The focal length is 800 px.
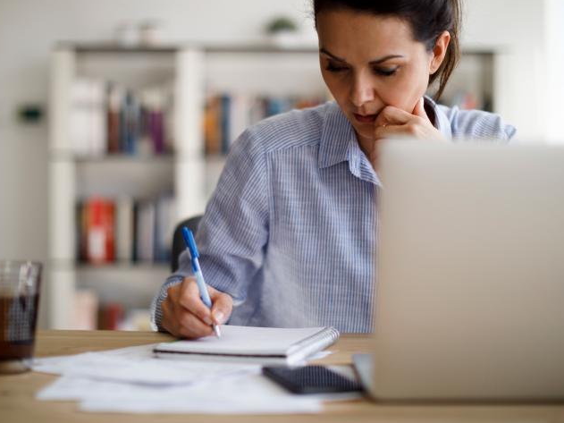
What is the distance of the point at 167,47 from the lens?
4.04 metres

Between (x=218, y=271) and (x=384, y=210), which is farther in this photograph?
(x=218, y=271)

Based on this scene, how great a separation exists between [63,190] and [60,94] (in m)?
0.49

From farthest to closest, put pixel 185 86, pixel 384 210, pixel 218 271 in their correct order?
pixel 185 86 > pixel 218 271 > pixel 384 210

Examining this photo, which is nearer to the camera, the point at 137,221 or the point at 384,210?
the point at 384,210

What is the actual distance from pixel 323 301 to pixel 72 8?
3.32m

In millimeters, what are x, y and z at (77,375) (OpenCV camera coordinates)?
(-231, 184, 893)

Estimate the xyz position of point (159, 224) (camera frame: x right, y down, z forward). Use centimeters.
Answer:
(-63, 6, 407)

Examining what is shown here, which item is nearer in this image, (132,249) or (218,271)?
(218,271)

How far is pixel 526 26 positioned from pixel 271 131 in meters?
3.22

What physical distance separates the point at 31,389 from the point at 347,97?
842 millimetres

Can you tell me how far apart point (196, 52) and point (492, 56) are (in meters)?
1.54

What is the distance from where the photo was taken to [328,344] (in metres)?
1.12

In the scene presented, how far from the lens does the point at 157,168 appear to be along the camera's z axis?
4.32 m

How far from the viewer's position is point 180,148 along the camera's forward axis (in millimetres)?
4039

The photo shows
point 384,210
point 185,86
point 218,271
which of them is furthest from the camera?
point 185,86

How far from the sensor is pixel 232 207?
152cm

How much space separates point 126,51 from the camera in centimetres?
420

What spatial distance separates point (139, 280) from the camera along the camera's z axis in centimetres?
428

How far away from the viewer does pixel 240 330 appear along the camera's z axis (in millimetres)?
1185

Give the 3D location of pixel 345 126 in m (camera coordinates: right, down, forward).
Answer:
(0.13, -0.17, 1.59)

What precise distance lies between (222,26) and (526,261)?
148 inches

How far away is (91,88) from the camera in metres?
4.01
